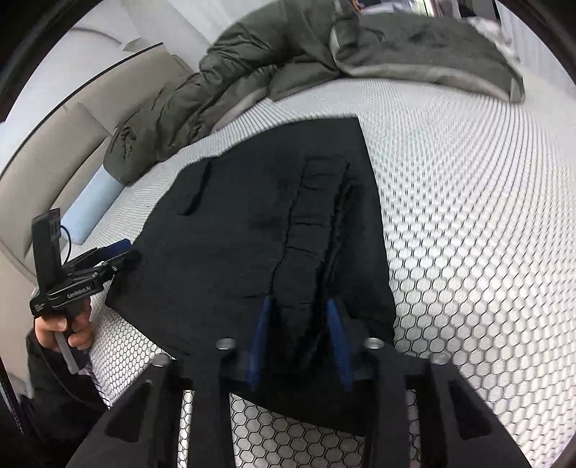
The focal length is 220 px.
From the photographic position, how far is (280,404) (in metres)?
0.105

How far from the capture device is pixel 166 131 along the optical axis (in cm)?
56.6

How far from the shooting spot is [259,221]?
6.72 inches

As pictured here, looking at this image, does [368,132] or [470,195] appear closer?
[470,195]

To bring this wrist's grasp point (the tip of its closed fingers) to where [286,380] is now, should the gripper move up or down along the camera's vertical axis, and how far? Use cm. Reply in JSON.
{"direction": "down", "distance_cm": 4.3}

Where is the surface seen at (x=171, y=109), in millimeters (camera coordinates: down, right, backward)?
(-436, -391, -530)

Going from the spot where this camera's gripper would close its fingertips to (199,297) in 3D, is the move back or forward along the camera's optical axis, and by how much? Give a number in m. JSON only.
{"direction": "forward", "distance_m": 0.030}

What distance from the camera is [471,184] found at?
0.455ft

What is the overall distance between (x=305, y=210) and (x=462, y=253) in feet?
0.386

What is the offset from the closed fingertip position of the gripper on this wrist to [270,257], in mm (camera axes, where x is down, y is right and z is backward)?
(-27, -16, -19)

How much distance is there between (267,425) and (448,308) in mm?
129

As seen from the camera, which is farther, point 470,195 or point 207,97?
point 207,97

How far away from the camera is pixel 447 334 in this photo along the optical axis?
0.306 feet

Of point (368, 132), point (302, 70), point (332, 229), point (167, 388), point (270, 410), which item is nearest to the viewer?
point (167, 388)

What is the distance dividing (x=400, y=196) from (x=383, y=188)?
0.017m

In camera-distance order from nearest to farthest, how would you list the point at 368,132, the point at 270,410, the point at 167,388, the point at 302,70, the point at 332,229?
the point at 167,388
the point at 270,410
the point at 332,229
the point at 368,132
the point at 302,70

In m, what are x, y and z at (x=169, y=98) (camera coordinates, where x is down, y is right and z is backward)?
(-0.483, -0.407, -0.522)

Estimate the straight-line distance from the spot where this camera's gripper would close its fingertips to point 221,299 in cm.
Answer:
5.5

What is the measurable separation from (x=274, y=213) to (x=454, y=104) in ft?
1.076

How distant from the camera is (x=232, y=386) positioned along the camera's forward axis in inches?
2.37

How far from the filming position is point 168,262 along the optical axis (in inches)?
7.67

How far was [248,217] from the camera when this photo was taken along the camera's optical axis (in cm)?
17.7

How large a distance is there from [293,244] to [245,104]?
589 mm

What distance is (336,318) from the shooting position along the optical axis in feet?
0.305

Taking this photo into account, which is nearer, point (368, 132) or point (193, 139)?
point (368, 132)

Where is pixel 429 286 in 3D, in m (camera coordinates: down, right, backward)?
(0.026, 0.084, -0.114)

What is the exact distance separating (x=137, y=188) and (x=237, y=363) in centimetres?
70.3
